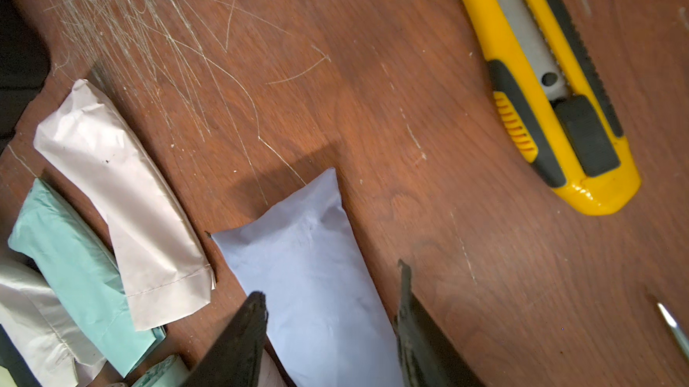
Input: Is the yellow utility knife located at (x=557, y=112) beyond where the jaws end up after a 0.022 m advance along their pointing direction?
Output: yes
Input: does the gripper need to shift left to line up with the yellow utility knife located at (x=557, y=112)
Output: no
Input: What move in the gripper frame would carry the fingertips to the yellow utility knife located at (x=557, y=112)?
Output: 0.092 m to the right, then 0.055 m up, then 0.045 m forward
